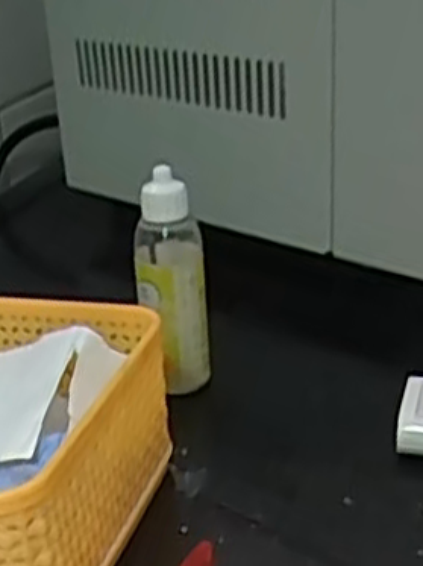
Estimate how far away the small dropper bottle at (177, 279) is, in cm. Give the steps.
Opposite edges: (161, 163), (180, 395)
True size ≈ 11.1 cm
Size in the image = √((180 - 161)² + (395 - 163)²) = 233 px
Focal length ≈ 990 px
Distance from the camera = focal length · true size / size in the image = 990 · 11.1 / 233 = 47.2 cm
